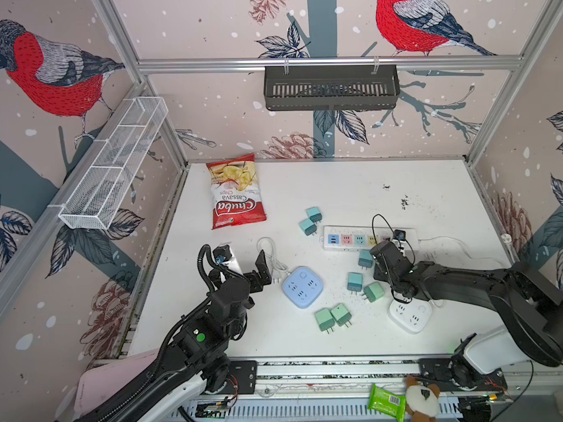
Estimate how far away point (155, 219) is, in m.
1.113
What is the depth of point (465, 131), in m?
1.176
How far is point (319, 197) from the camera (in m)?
1.109
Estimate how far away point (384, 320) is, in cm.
83.7
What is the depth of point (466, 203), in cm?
109.6
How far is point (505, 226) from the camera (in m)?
1.065
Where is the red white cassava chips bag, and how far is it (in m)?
(236, 199), 1.063 m
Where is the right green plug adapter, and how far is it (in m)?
(342, 316), 0.820 m
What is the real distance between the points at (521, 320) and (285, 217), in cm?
72.9
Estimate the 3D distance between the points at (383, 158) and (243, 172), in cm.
57.8
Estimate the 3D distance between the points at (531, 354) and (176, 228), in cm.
99.8
